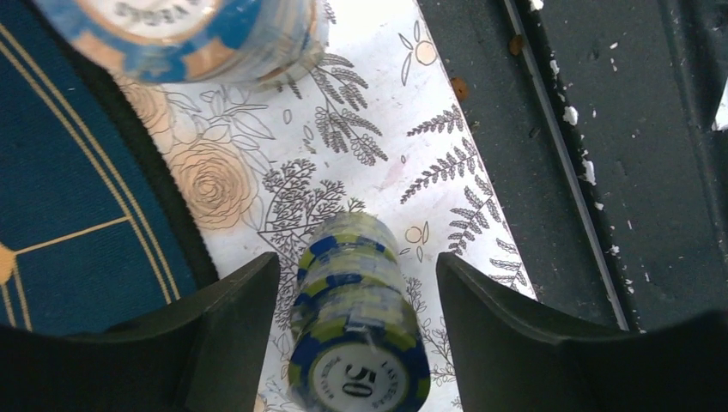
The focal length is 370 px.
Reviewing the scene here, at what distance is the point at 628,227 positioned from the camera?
6.19 inches

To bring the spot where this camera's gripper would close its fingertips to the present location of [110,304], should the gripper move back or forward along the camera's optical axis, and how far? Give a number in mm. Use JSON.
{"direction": "forward", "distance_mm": 20}

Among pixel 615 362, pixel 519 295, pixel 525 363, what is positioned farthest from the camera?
pixel 519 295

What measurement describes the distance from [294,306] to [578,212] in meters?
0.125

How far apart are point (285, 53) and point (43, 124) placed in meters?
0.121

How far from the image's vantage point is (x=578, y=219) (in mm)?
160

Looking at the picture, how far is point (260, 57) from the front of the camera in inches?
2.96

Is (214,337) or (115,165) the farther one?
(115,165)

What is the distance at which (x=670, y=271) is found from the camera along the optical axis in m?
0.163

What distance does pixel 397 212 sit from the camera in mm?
158

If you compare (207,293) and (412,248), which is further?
(412,248)

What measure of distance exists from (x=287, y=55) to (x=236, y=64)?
0.026m

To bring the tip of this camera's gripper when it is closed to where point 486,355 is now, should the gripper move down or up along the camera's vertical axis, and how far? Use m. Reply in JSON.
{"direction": "down", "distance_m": 0.018}

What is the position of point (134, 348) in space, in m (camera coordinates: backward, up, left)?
(-0.054, -0.021, 0.034)

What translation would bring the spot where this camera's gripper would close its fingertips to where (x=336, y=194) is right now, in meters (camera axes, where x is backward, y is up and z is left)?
(-0.007, 0.025, 0.010)

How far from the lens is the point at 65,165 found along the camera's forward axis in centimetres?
14.9

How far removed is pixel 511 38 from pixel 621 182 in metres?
0.074

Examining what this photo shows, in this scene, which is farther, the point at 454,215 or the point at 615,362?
the point at 454,215

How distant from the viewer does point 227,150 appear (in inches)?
5.93

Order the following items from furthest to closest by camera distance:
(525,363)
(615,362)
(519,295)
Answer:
(519,295)
(525,363)
(615,362)

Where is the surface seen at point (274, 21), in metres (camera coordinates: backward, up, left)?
(-0.069, 0.036, 0.017)

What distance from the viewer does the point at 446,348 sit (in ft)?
0.592

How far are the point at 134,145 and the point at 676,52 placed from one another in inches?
8.27

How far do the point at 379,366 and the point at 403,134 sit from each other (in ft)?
0.288

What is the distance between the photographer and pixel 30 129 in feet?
0.474

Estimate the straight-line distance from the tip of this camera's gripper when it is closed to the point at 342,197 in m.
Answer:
0.026

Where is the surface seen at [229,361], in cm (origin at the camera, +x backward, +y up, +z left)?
(-9.3, -3.8, 3.4)
